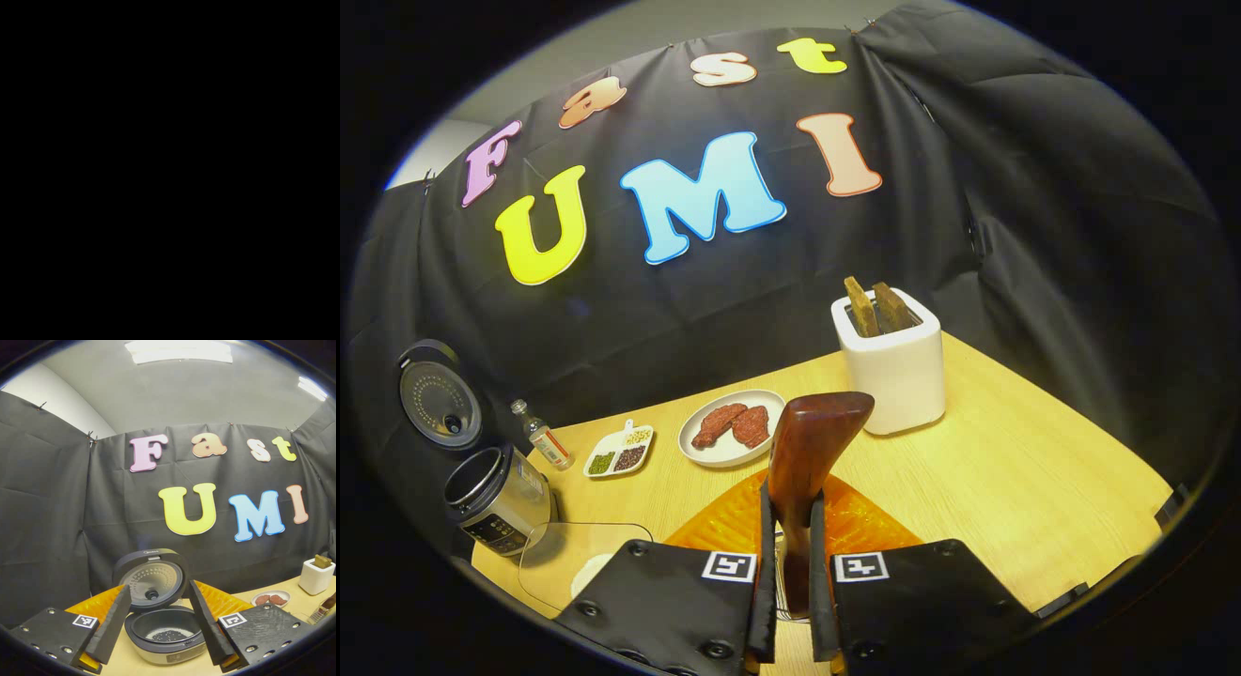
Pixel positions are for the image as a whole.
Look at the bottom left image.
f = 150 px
Q: From the camera, how far is point 87,533?
(1) 43.1 cm (2) 175.3 cm (3) 87.0 cm
A: (3)
Q: From the camera, how far is point 255,427?
(1) 100.0 cm (2) 271.5 cm (3) 60.7 cm (4) 164.7 cm
A: (1)
Q: From the camera, how far is point 188,408?
(1) 211.7 cm (2) 112.8 cm (3) 60.1 cm
A: (1)
Q: From the camera, how far is point 164,436?
(1) 103.4 cm (2) 162.3 cm
A: (1)
